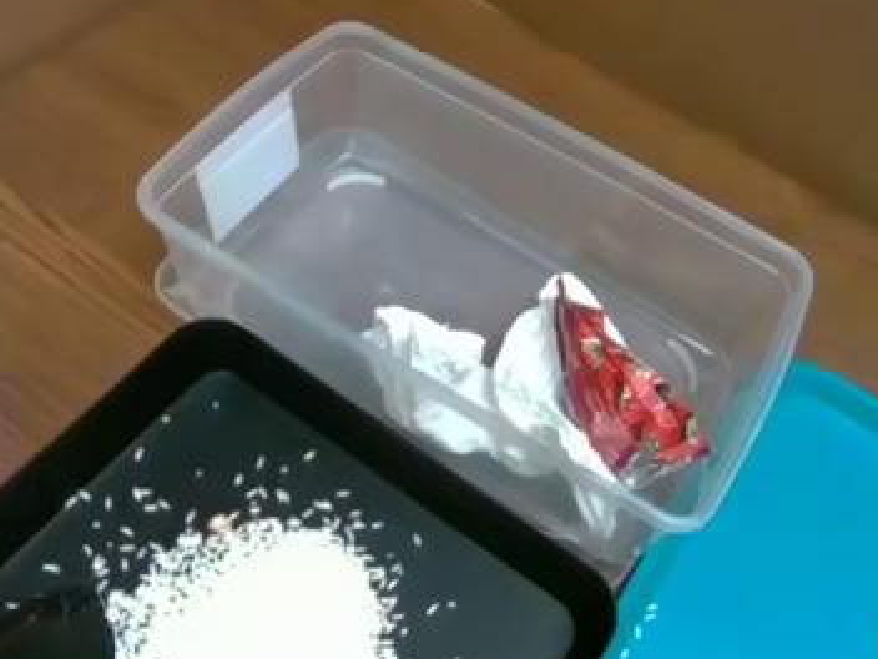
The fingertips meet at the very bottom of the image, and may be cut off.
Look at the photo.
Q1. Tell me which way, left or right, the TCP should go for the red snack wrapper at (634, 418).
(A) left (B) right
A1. B

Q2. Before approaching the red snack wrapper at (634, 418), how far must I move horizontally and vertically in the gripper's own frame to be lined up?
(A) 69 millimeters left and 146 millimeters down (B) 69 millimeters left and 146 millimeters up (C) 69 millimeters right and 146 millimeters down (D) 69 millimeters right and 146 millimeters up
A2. C

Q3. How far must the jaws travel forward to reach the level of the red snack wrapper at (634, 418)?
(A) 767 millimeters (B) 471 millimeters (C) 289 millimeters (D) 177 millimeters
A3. C

